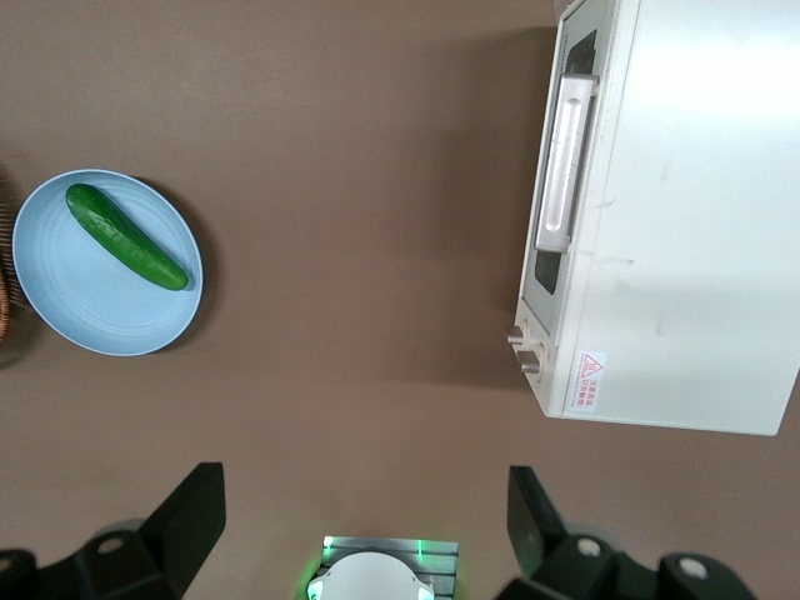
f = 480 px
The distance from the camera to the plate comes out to 603 mm.
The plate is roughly 226 mm across.
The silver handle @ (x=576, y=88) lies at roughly 355 mm from the camera.
